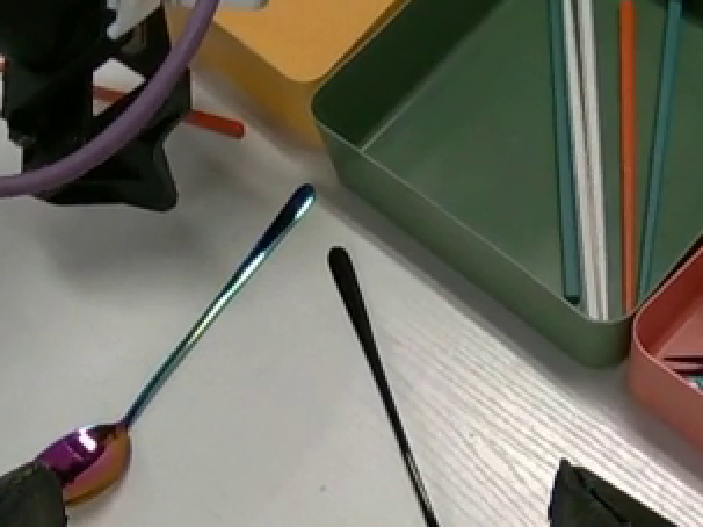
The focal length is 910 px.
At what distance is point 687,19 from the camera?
1.594 ft

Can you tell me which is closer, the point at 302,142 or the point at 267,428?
the point at 267,428

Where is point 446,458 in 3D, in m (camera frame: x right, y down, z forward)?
(0.043, 0.088, 0.405)

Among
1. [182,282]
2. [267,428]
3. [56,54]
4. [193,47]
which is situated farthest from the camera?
[182,282]

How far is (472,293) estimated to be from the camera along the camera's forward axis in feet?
1.445

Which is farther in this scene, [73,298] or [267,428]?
[73,298]

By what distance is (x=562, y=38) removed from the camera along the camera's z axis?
19.45 inches

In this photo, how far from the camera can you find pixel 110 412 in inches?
17.70

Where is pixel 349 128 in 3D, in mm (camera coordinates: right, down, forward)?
(-1, -67, 474)

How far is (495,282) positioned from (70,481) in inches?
8.54

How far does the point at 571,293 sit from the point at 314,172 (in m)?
0.152

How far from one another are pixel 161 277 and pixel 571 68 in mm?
237

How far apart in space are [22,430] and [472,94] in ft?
0.954

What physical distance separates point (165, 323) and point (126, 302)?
2.7 centimetres

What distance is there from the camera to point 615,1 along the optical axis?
0.500m

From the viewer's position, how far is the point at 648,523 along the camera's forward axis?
0.111 metres

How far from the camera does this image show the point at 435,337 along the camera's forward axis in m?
0.434

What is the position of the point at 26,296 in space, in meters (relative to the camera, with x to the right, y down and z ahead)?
(-0.176, 0.018, 0.492)

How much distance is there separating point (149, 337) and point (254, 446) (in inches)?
3.32

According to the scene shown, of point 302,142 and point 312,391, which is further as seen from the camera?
point 302,142

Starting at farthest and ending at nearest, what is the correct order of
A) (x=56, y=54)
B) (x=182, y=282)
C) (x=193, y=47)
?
(x=182, y=282) > (x=56, y=54) > (x=193, y=47)

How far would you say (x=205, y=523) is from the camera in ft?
1.353

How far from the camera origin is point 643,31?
48.7 centimetres
